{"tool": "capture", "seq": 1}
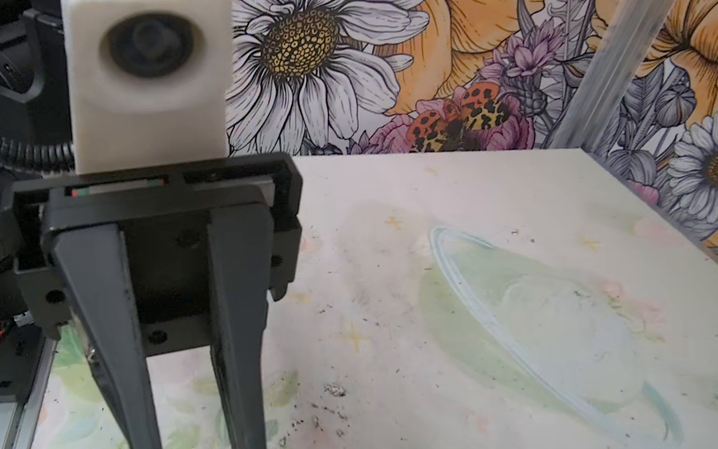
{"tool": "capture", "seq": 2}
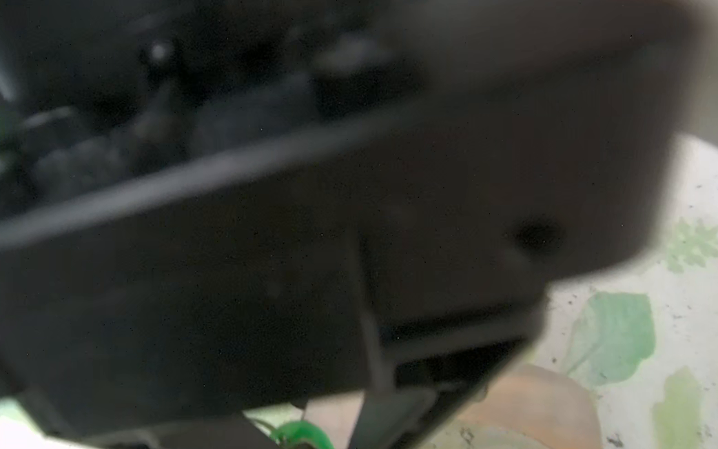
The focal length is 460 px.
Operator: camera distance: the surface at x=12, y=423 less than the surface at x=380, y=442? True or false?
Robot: false
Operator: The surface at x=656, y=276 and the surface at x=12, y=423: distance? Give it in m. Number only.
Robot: 0.283
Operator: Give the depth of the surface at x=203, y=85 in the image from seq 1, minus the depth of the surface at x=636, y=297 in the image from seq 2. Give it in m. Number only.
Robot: -0.122
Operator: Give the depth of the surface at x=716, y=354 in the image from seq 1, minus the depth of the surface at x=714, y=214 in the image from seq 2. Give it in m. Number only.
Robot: 0.256
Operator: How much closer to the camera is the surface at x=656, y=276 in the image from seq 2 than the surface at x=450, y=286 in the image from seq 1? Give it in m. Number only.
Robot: 0.278
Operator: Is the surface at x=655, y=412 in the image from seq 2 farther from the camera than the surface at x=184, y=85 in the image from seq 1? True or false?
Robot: true
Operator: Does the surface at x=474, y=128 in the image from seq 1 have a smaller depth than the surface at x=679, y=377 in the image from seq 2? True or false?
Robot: false
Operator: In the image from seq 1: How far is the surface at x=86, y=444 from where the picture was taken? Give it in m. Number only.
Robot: 0.305
